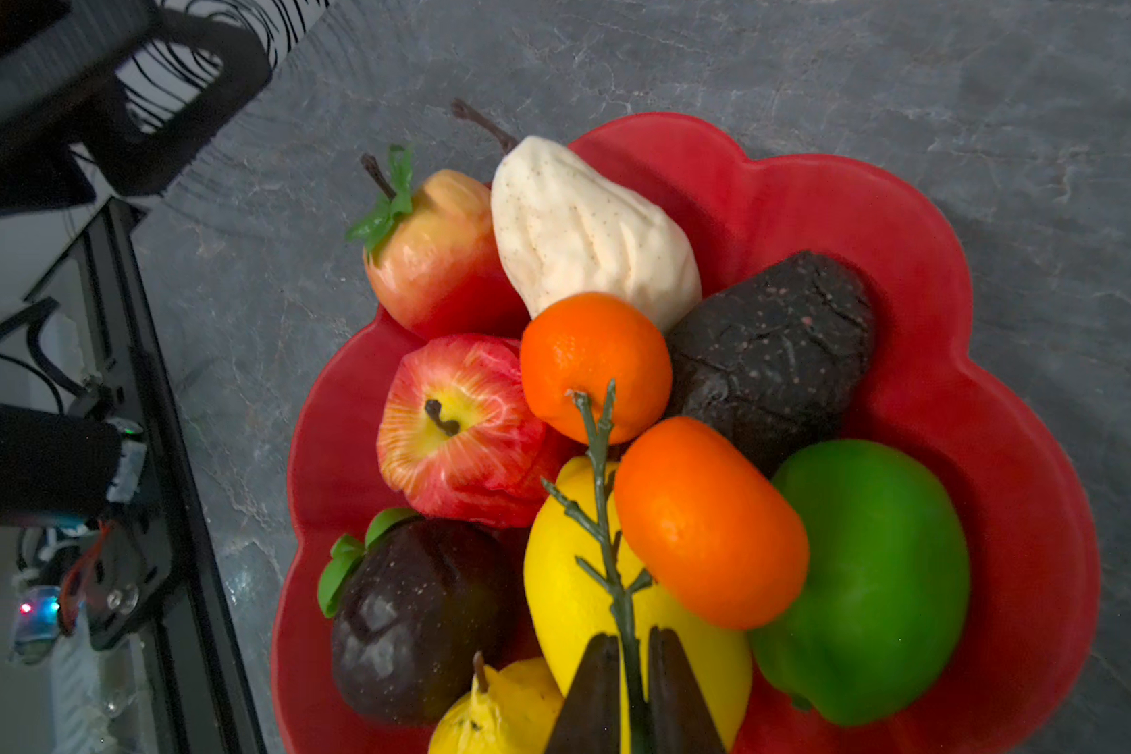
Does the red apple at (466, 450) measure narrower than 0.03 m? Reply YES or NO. NO
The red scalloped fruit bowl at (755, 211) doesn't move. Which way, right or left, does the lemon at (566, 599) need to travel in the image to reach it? right
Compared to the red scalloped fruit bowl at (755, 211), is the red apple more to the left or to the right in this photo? left
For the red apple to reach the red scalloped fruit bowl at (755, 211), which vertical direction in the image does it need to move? up
